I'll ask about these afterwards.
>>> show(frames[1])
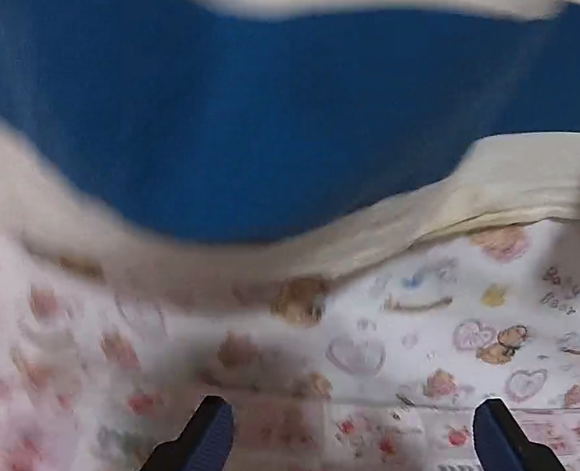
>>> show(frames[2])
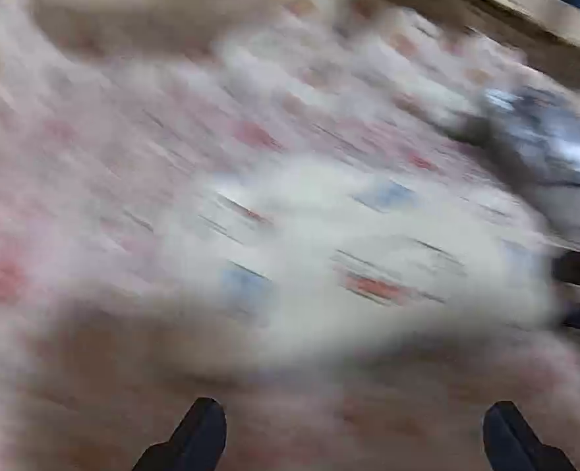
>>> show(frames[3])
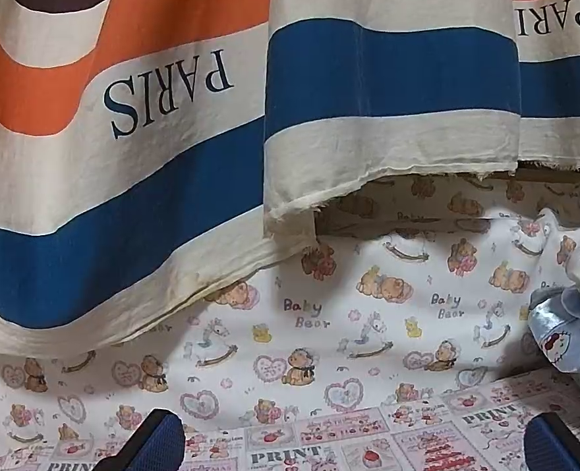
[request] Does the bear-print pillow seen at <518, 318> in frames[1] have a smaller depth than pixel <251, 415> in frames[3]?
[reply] Yes
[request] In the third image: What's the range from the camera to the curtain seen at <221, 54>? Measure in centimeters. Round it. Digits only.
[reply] 29
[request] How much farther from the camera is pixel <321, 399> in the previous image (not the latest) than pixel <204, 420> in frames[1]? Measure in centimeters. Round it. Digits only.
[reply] 7
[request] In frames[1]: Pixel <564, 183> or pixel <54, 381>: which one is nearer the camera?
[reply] pixel <564, 183>
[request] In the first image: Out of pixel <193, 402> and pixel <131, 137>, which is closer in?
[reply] pixel <131, 137>
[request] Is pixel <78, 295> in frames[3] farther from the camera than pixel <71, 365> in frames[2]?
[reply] Yes
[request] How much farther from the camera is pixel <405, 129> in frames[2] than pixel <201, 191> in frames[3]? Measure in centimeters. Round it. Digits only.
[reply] 19
